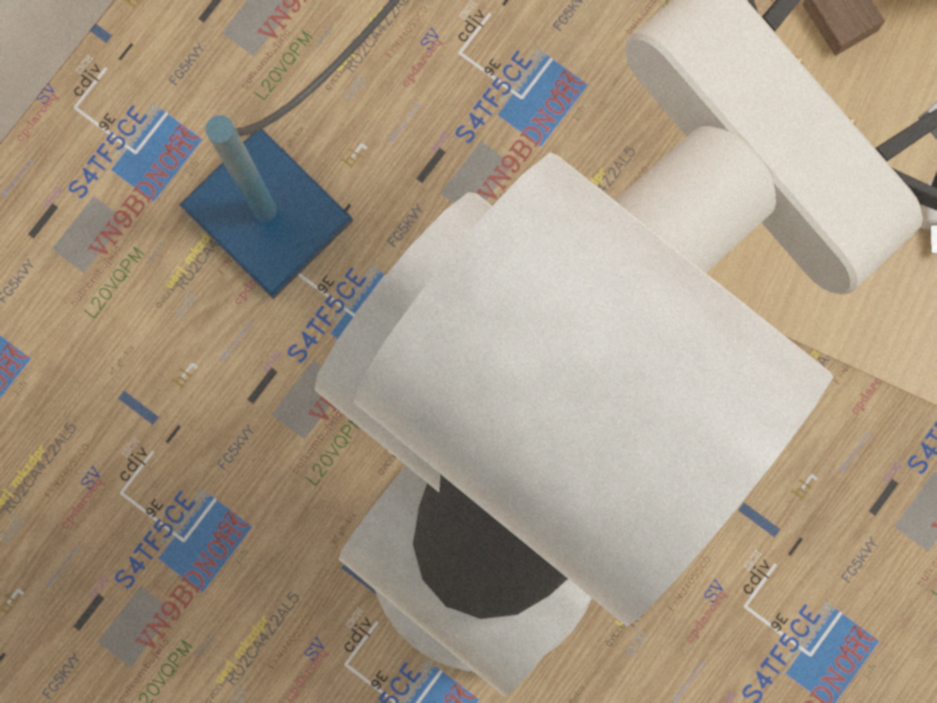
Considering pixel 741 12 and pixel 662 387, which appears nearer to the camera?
pixel 662 387

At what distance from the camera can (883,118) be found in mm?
1176

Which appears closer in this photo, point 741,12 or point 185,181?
point 741,12

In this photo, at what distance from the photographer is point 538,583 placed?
2.599 feet

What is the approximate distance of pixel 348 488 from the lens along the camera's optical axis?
3.775 feet

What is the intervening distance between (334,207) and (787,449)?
1.018 ft

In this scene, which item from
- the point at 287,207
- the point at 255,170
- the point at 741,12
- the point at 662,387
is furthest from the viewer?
the point at 287,207

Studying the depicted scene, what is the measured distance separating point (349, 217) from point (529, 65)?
14.8 centimetres

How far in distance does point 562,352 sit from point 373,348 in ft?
0.58

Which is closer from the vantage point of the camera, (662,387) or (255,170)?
(662,387)

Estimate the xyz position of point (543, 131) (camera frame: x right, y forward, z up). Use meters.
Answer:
(0.047, 1.178, 0.136)

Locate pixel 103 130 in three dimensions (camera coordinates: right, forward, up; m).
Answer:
(-0.225, 1.180, 0.136)

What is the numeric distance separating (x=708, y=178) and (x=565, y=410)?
24.8 cm

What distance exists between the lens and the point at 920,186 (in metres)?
0.82

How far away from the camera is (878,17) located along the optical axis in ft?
3.81

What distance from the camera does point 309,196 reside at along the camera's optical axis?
115.9 centimetres

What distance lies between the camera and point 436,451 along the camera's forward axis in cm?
58.2

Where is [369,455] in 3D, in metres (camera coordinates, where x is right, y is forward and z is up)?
(-0.060, 1.153, -0.063)

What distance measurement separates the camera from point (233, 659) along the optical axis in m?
1.14

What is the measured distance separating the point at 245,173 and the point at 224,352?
165 millimetres

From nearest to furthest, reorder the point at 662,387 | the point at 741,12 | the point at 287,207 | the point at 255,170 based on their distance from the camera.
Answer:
1. the point at 662,387
2. the point at 741,12
3. the point at 255,170
4. the point at 287,207

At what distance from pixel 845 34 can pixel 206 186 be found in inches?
15.68

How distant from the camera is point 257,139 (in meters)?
1.16
